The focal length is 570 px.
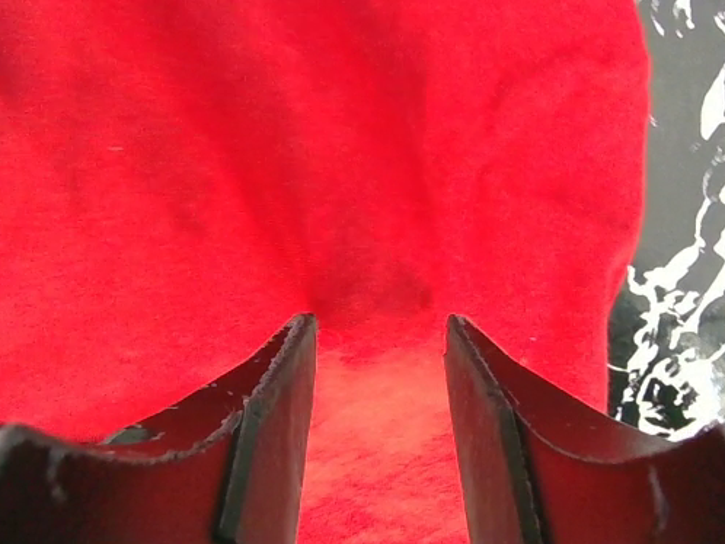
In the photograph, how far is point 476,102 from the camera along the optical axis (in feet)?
0.467

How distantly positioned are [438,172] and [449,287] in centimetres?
3.4

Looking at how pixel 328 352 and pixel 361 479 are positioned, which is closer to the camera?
pixel 328 352

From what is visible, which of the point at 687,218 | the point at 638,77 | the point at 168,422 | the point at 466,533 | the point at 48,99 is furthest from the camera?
the point at 466,533

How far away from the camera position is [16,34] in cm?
11.8

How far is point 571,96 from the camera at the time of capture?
0.474 ft

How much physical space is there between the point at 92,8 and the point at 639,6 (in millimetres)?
130

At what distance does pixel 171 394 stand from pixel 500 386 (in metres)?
0.103

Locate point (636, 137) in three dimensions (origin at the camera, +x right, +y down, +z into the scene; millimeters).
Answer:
(77, -38, 155)

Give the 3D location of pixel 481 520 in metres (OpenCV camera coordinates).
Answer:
(0.021, 0.043, 0.100)

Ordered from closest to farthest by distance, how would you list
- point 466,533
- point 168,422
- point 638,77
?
point 168,422 < point 638,77 < point 466,533

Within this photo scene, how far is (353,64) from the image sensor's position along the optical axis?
0.133 m

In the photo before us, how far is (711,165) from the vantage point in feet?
0.549

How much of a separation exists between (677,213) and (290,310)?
12.3 centimetres

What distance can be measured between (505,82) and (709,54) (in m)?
0.061

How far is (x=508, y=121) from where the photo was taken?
0.477ft

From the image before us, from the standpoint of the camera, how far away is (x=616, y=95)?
0.147 meters

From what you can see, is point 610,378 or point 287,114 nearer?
point 287,114

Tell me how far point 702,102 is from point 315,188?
0.371 feet

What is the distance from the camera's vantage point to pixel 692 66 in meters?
0.151

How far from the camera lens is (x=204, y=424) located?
0.270 feet

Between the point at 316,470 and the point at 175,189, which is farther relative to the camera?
the point at 316,470

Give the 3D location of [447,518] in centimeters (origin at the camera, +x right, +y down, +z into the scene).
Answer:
(3.0, 8.6, 19.9)
